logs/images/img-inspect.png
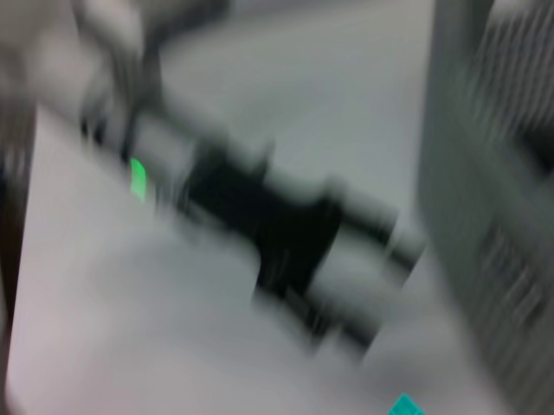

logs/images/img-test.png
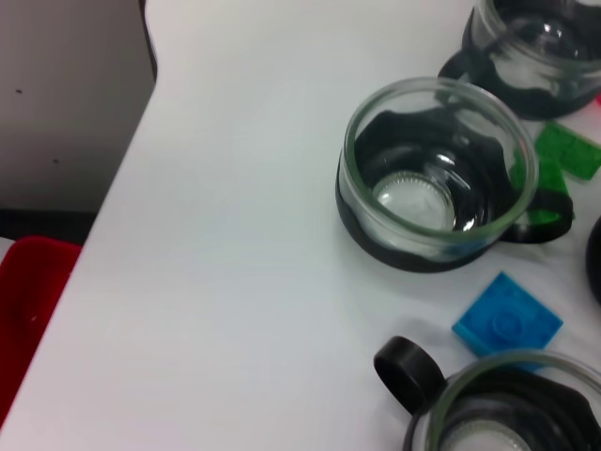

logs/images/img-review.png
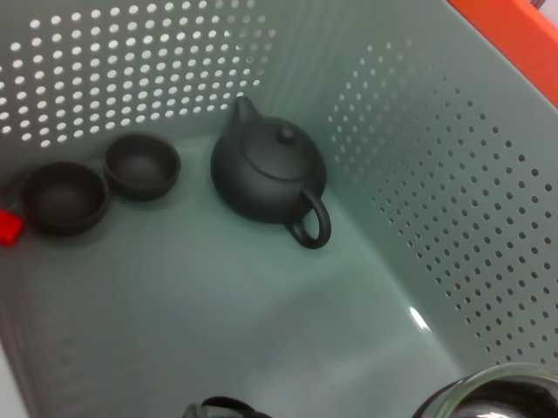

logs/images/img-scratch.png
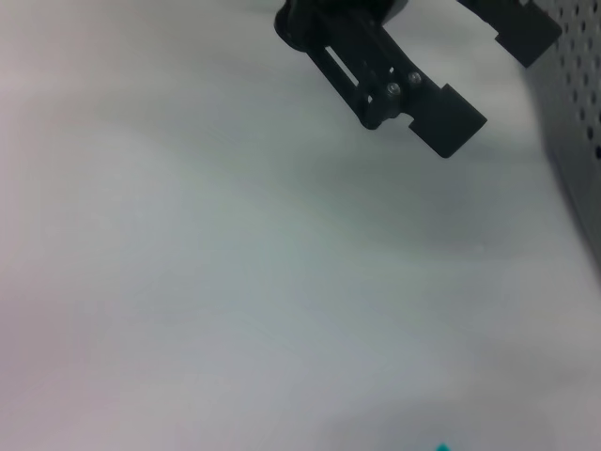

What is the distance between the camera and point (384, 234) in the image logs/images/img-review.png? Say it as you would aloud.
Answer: Thirty-seven centimetres.
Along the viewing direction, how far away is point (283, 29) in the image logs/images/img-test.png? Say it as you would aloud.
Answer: Thirty-one centimetres.
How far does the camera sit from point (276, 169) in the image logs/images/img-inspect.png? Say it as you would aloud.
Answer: Forty-seven centimetres.
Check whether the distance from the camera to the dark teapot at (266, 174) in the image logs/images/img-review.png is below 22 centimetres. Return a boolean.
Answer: False
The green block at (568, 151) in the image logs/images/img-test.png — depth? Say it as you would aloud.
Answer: Twenty-eight centimetres.
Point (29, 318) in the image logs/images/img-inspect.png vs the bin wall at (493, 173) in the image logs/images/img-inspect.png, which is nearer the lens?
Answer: The bin wall at (493, 173) in the image logs/images/img-inspect.png.
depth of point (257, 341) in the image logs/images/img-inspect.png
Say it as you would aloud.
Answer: Thirty-eight centimetres.
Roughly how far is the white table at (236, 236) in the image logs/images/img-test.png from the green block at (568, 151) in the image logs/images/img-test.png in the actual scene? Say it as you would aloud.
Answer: Sixteen centimetres.
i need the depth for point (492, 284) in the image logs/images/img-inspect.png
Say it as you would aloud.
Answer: Thirty-one centimetres.
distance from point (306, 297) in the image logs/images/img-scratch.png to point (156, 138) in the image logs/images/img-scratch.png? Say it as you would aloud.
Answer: Eleven centimetres.
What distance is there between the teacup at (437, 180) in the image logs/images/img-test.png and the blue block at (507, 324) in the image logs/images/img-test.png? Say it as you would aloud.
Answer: Seven centimetres.
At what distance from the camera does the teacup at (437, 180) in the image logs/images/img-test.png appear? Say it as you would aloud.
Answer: Twenty-seven centimetres.
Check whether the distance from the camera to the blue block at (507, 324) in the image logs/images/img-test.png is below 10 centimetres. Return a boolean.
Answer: False
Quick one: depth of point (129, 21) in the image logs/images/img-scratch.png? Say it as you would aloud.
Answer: Thirty-one centimetres.
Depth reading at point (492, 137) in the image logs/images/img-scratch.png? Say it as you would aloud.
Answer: Twenty-nine centimetres.
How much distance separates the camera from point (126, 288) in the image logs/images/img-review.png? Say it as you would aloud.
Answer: Thirty-one centimetres.
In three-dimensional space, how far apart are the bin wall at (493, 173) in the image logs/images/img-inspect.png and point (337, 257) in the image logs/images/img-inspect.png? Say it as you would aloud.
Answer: Sixteen centimetres.
